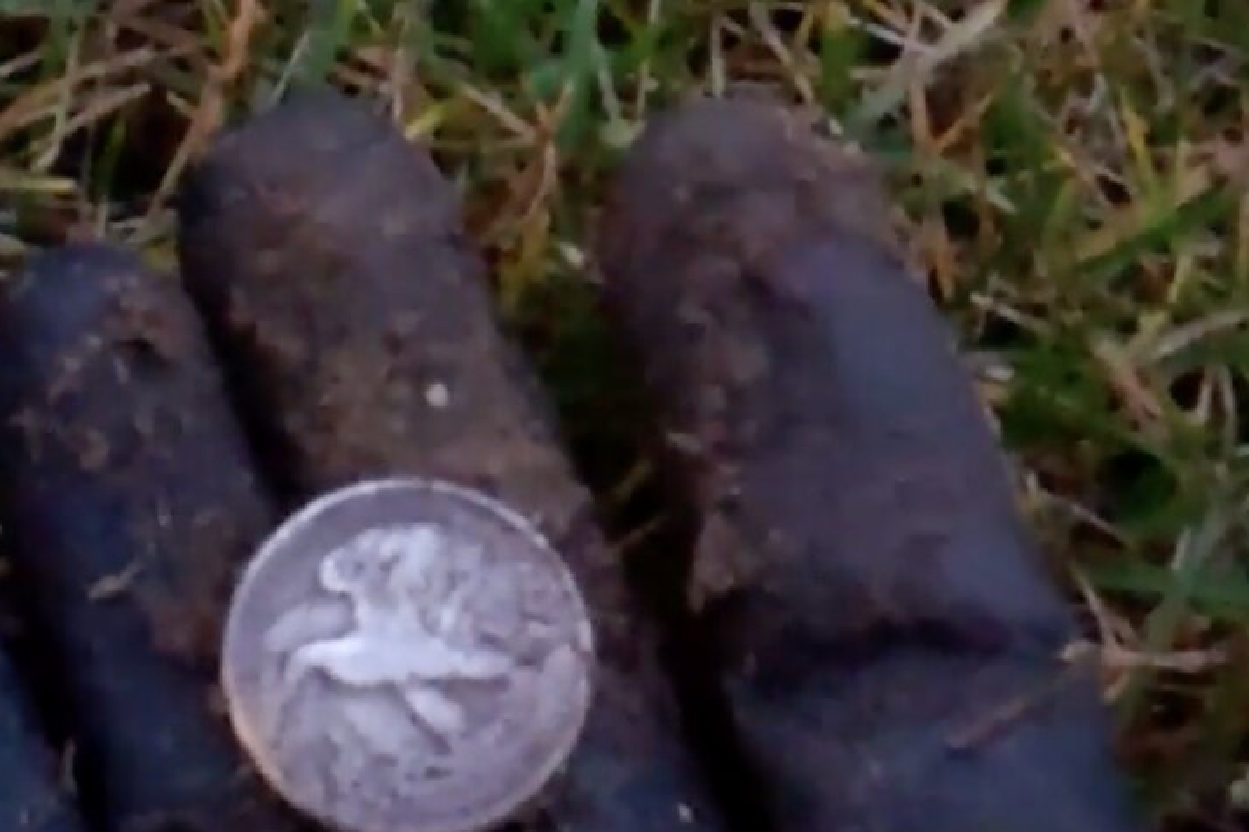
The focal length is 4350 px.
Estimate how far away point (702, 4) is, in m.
0.334
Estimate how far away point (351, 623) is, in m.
0.287
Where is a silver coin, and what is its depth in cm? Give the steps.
Location: (405, 661)
Edges: (285, 522), (531, 799)
Apparent size = √((531 - 285)² + (799 - 522)²) = 370 px
Real size ≈ 2.4 cm
Distance = focal length · real size / apparent size = 4350 · 2.4 / 370 = 28.2 cm
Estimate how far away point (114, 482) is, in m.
0.291
